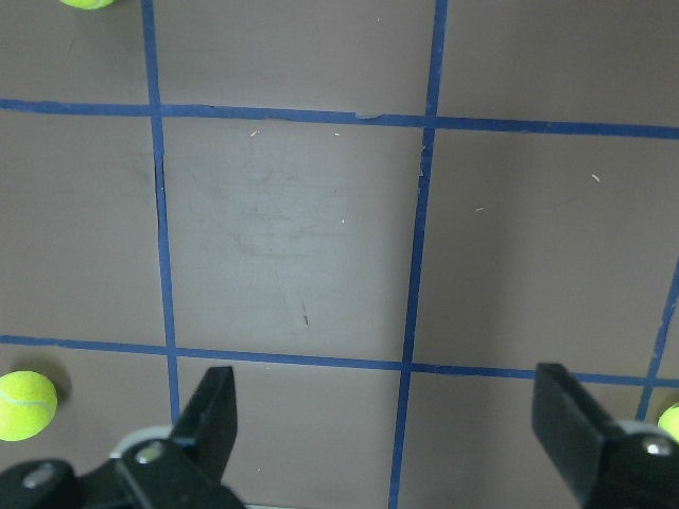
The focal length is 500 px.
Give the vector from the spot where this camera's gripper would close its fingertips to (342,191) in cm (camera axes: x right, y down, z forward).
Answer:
(-1.7, -9.4, 28.7)

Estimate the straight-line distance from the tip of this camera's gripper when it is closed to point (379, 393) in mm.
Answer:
366

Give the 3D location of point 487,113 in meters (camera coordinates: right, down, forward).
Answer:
(0.118, -0.117, 0.419)

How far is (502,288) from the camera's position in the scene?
18.37 inches

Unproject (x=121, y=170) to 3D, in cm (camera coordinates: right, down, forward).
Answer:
(-20.6, -7.5, 45.1)

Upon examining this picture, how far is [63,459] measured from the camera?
0.56 metres

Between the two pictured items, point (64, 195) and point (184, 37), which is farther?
point (64, 195)

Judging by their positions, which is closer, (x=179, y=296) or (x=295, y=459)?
(x=179, y=296)

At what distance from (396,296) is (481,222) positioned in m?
0.10

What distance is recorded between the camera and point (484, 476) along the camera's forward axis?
533 millimetres

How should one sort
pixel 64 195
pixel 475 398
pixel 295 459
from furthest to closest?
pixel 295 459 > pixel 475 398 > pixel 64 195

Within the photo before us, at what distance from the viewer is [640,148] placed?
1.382 ft

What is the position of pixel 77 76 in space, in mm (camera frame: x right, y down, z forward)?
(-234, -152, 428)

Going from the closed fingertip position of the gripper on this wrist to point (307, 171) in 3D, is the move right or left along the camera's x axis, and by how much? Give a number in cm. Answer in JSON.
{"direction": "left", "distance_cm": 4.8}

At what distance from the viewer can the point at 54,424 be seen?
0.54 meters

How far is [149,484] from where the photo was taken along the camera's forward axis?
8.9cm

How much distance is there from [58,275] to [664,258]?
0.57m

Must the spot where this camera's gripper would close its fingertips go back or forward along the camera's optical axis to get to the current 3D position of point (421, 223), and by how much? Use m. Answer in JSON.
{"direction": "forward", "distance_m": 0.292}

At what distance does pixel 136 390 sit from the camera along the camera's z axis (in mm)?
523

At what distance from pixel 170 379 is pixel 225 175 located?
225 millimetres

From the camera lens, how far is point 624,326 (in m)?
0.47

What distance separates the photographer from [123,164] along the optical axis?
0.45 m

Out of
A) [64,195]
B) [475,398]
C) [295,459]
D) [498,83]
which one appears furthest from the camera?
[295,459]

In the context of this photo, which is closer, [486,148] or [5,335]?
[486,148]

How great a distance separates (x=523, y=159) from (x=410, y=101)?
0.363 ft

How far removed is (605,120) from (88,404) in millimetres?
577

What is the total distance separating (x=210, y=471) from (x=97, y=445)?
525 mm
